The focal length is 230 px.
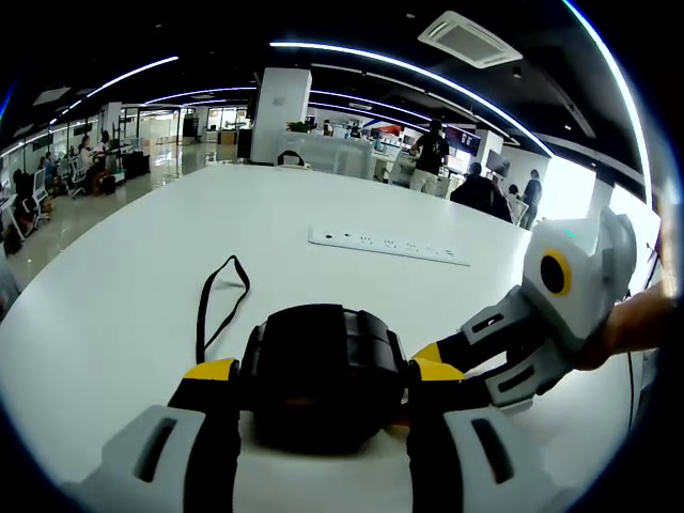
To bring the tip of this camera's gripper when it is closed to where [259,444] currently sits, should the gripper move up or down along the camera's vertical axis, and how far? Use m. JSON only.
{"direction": "down", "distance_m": 0.056}

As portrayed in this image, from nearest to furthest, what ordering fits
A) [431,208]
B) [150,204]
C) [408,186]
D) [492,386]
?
[492,386]
[150,204]
[431,208]
[408,186]

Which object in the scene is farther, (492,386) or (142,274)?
(142,274)

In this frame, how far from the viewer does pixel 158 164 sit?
12.134 ft

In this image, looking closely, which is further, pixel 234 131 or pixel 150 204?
pixel 234 131

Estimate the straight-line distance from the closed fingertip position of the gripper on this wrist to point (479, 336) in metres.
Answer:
0.101

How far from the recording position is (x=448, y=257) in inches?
14.55

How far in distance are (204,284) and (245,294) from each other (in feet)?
0.146

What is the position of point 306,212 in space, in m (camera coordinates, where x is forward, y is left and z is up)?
(0.431, 0.054, 0.089)

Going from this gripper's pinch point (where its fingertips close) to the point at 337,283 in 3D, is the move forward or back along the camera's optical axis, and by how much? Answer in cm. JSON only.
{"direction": "forward", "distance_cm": 13.8}

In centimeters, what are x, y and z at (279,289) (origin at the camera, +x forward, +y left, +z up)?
(22.9, 5.7, -3.3)

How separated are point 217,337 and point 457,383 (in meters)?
0.173

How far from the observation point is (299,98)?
13.273 ft

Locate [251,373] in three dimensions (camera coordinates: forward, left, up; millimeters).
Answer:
(84, 36, -50)

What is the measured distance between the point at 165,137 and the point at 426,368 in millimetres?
6790

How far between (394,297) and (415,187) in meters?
2.808

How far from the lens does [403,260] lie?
1.090 feet

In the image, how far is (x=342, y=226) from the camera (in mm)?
400

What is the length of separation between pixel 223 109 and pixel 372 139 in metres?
4.060

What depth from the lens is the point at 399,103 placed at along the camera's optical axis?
5003 millimetres

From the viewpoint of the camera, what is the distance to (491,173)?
10.444ft

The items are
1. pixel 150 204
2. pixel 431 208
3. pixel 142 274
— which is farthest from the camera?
pixel 431 208

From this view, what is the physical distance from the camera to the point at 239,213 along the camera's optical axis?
0.381 m

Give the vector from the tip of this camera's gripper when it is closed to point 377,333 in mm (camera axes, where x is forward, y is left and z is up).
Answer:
(-20, -16, 24)

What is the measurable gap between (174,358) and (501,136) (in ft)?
25.114

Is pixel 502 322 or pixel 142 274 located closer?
pixel 502 322

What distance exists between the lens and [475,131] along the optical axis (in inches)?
196.88
